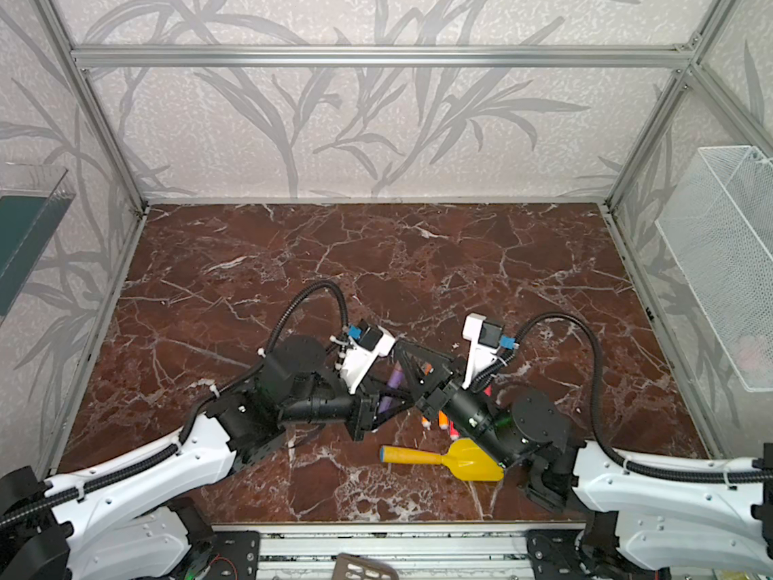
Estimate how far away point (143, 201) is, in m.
1.263
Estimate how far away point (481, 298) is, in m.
1.065
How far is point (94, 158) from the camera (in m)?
1.094
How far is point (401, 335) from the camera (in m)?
1.003
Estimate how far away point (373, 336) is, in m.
0.654
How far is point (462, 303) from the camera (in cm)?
105.3
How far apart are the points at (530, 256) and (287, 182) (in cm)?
60.5
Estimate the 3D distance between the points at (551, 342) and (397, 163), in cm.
52.8
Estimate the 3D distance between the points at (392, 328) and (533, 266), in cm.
36.0
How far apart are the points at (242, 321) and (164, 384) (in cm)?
18.7
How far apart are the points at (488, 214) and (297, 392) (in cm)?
77.3
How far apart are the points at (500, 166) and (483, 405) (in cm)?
73.1
